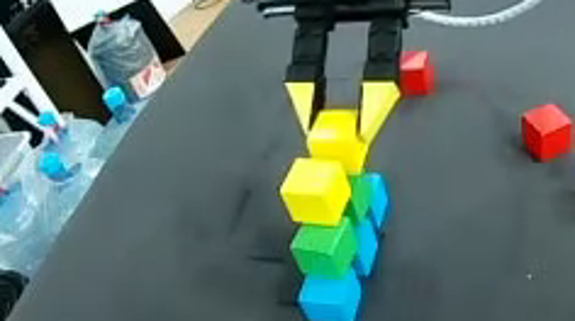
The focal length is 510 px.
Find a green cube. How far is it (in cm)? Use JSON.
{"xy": [322, 249], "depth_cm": 31.1}
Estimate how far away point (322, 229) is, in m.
0.321
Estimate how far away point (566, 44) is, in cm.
47.1
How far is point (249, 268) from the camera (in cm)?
39.7
